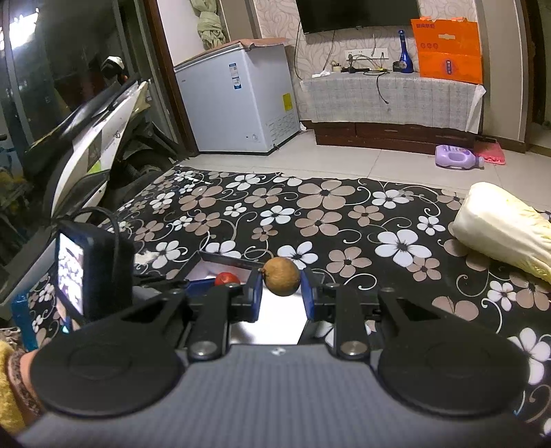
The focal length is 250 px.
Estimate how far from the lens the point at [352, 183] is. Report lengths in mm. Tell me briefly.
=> The point at [352, 183] lies at roughly 464mm from the camera.
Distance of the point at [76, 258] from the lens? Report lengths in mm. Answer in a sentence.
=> From the viewpoint of this photo, the point at [76, 258] is 120mm away.
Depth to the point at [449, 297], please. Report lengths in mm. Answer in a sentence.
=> The image puts the point at [449, 297] at a depth of 226mm.
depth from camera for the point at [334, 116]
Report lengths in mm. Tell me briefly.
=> The point at [334, 116] is at a depth of 1666mm.
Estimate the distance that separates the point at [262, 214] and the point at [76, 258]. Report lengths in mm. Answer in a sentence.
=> The distance separating the point at [262, 214] and the point at [76, 258] is roughly 337mm.
